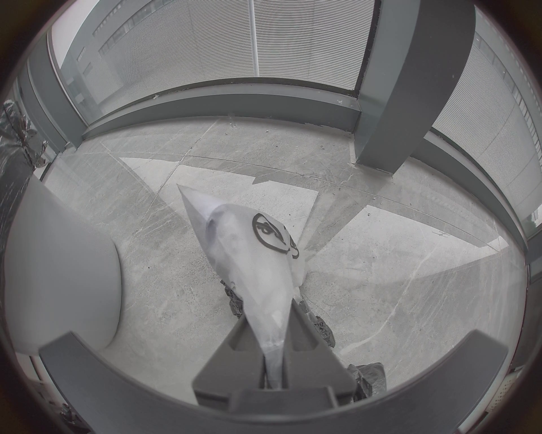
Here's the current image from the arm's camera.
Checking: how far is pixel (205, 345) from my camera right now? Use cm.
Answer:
The camera is 13.5 centimetres from pixel (205, 345).
